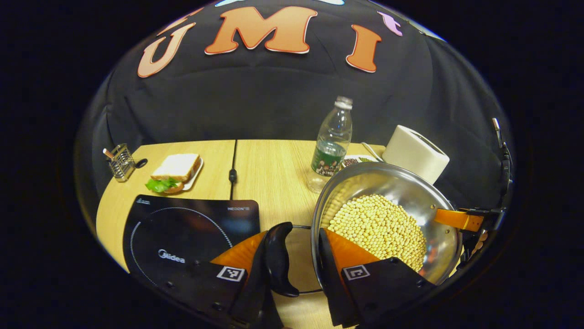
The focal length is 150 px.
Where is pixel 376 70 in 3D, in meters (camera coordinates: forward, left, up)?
(0.407, -0.363, 0.463)

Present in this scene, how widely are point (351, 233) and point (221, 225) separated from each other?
0.639 feet

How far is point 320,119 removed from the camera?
1.870 ft

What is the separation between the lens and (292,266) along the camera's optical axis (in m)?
0.191

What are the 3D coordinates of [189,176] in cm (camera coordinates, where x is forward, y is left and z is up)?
(28.4, 24.0, -2.5)

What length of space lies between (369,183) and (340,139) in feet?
0.352

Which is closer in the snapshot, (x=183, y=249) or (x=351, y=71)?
(x=183, y=249)

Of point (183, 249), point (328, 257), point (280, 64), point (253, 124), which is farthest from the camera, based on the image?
point (253, 124)

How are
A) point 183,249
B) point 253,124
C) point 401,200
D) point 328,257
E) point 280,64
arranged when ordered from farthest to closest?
point 253,124, point 280,64, point 401,200, point 183,249, point 328,257

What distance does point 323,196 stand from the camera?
15.2 centimetres

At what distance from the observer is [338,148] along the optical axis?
0.266 meters

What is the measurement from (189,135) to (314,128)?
1.740ft

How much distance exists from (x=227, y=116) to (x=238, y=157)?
204 millimetres

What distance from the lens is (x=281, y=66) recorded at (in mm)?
389

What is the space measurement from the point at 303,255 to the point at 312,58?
2.098ft

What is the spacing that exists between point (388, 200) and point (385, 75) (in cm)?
61.1

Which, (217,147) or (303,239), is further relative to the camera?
(217,147)

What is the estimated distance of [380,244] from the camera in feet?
0.535

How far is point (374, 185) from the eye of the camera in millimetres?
238

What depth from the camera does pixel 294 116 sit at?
1.763 feet

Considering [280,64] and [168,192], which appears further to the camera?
[280,64]

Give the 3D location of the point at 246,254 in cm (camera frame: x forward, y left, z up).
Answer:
(8.9, 3.4, -7.6)

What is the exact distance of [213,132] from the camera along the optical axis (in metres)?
0.507
